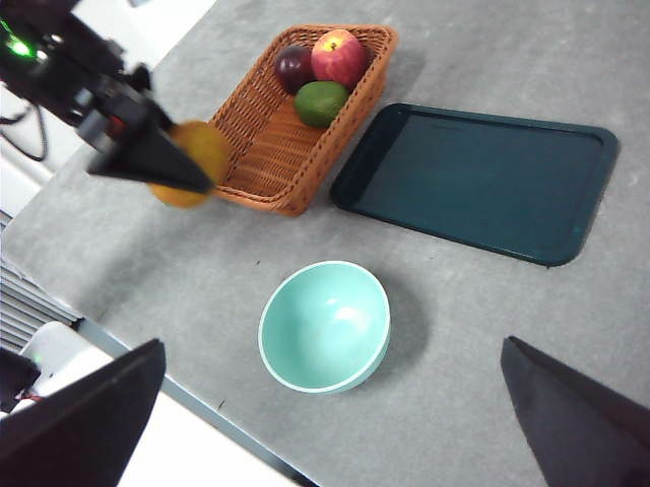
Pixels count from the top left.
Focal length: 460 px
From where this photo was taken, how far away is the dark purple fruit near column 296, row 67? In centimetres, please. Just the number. 59.1
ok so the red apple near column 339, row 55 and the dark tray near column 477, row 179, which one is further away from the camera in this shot red apple
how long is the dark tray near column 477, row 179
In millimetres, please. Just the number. 268
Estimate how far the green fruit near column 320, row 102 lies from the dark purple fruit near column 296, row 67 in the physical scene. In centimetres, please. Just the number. 8.1
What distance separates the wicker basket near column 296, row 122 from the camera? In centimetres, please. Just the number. 61.6
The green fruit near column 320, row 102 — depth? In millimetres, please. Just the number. 546
